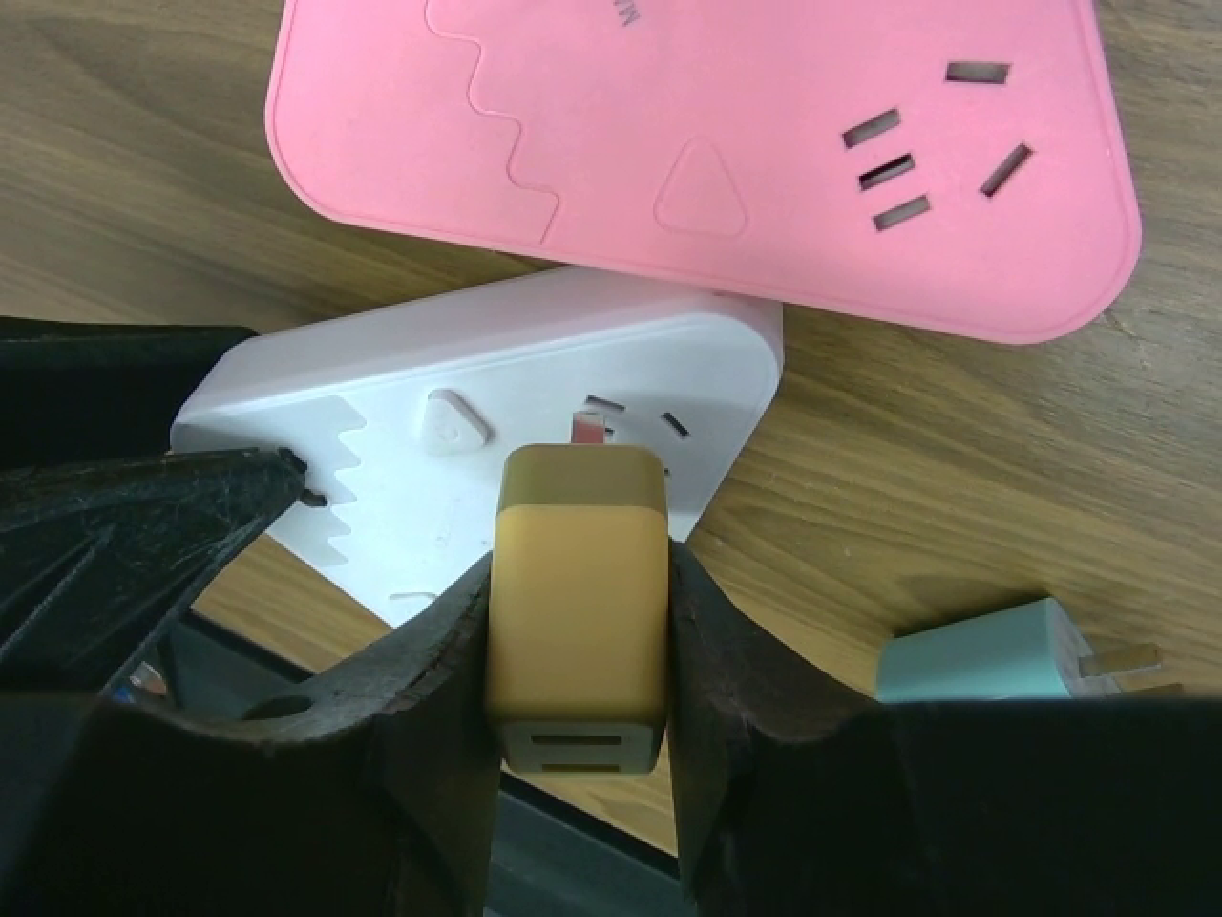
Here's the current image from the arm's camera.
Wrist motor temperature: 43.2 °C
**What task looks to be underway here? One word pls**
Plugging

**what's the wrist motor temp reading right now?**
The wrist motor temperature reads 43.2 °C.

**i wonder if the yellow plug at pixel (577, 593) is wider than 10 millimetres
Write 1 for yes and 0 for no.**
1

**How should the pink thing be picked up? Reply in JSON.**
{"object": "pink slotted panel", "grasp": "pinch a clear edge", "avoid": "poking the fingers into the slots", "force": "gentle"}

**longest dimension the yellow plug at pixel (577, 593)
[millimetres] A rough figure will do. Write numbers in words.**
Fifty-one millimetres

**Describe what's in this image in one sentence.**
A dark gripper holds a yellow block with metal prongs over a white panel with slots, with a pink slotted panel above and a teal block with prongs lying on a wood-grain surface.

